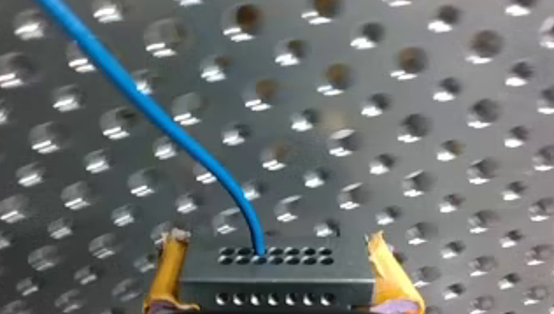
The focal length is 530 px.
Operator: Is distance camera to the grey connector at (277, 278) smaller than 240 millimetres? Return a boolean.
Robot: True
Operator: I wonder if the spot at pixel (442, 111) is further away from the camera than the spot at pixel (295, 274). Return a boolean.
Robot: True
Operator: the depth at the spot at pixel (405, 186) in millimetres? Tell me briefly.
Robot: Roughly 168 millimetres.
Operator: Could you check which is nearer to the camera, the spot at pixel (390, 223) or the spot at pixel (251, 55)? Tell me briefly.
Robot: The spot at pixel (251, 55).
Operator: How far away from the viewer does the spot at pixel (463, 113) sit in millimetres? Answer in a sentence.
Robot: The depth is 155 millimetres.
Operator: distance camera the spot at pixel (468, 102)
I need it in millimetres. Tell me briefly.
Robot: Roughly 154 millimetres from the viewpoint.
